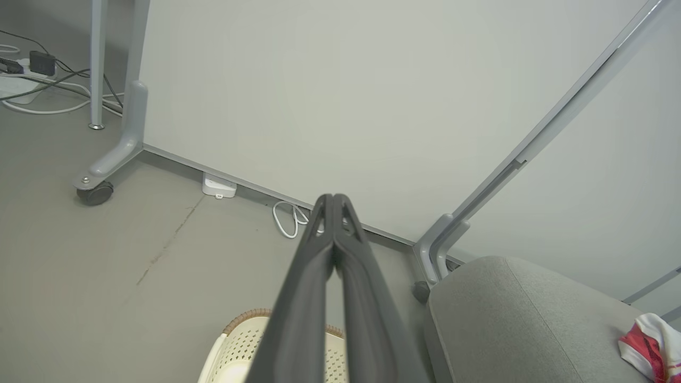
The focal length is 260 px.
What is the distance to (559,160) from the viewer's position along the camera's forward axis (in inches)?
30.29

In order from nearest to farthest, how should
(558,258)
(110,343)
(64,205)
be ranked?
(110,343) < (64,205) < (558,258)

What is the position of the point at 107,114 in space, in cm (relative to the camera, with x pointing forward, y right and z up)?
(83.5, -78.2, 23.1)

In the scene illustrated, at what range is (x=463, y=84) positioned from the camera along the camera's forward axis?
25.22 inches

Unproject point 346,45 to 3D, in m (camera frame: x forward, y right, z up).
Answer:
(0.585, 0.013, 0.312)

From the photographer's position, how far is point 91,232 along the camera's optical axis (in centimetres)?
53.5

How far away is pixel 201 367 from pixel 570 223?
119.6cm

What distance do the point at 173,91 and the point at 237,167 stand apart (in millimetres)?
246

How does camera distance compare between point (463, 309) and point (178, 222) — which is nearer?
point (463, 309)

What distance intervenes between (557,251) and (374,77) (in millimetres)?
1017

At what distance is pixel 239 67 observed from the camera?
603mm

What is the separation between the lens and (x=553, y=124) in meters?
0.707

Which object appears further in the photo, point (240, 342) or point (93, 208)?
point (93, 208)

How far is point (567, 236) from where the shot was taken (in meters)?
0.957

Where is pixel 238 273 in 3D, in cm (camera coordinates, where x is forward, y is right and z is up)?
(62.9, -25.1, -22.0)

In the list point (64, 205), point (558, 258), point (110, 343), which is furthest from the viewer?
point (558, 258)

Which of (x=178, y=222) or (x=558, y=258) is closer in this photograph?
(x=178, y=222)

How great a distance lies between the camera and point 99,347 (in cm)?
40.6

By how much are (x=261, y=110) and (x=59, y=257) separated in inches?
20.22

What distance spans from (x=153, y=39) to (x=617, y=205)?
58.49 inches

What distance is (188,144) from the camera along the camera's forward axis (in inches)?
27.84

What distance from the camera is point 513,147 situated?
2.438 ft

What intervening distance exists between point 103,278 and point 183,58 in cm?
49.6
